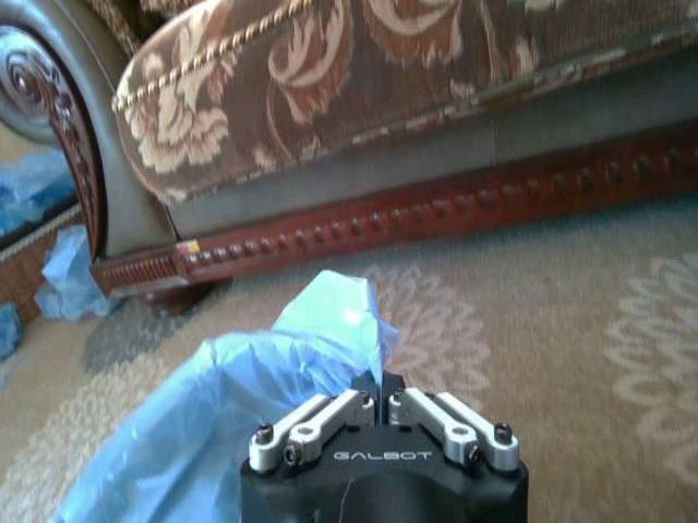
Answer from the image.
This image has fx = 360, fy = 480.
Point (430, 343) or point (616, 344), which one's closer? Point (616, 344)
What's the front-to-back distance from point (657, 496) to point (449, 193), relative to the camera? Roughly 25.5cm
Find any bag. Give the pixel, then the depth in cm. (218, 413), 26.7cm
